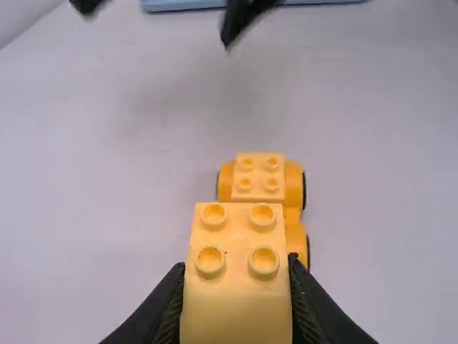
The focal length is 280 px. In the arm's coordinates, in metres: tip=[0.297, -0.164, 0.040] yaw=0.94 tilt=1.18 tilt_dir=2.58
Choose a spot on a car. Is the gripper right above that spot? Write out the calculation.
Car: pixel (294, 188)
Going straight down, the gripper lands at: (236, 276)
Offset right in the picture: about 0.028 m
Offset up in the picture: about 0.068 m
Picture right, in the arm's axes = (cos(yaw), sin(yaw)) = (cos(0.94), sin(0.94)) = (0.590, 0.808)
Picture up, in the arm's axes = (-sin(yaw), cos(yaw)) = (-0.808, 0.590)
Move = offset right * picture right + offset up * picture up = 0.028 * (0.590, 0.808) + 0.068 * (-0.808, 0.590) = (-0.038, 0.063) m
New position = tip + move = (0.297, -0.164) + (-0.038, 0.063) = (0.259, -0.101) m
Length of the move = sqrt((-0.038)^2 + 0.063^2) = 0.074 m
Lined up (within 0.02 m)? 0.074 >= 0.02, so no
